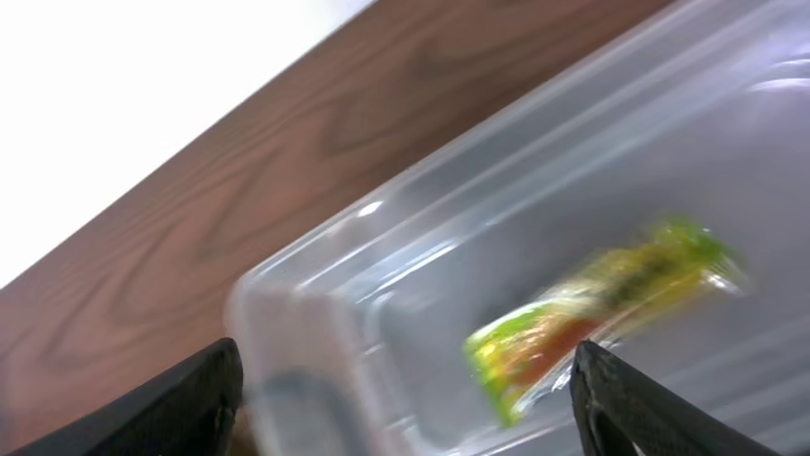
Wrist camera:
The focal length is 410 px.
**Say whether the arm needs to shift left or right to align with the motion-blurred wrapper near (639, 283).**
right

**Would the motion-blurred wrapper remain out ahead of the end effector after it moves 0.05 m forward? True or false?**
true

